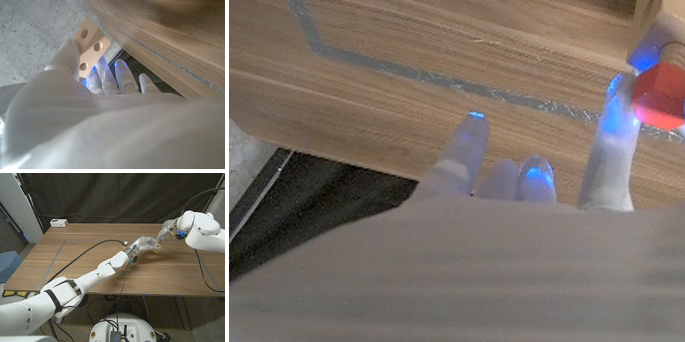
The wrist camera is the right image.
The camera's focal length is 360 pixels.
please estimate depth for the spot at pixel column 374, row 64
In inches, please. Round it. Approximately 18 inches.
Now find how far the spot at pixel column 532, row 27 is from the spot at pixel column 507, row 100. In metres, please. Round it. Roughly 0.10 metres in a straight line.
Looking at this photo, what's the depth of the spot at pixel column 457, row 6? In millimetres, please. Around 353 millimetres.
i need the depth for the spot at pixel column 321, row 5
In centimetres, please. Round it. I'd estimate 42 centimetres.
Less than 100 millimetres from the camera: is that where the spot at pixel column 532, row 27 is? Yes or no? No.
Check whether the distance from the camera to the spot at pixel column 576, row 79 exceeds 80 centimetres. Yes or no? No.
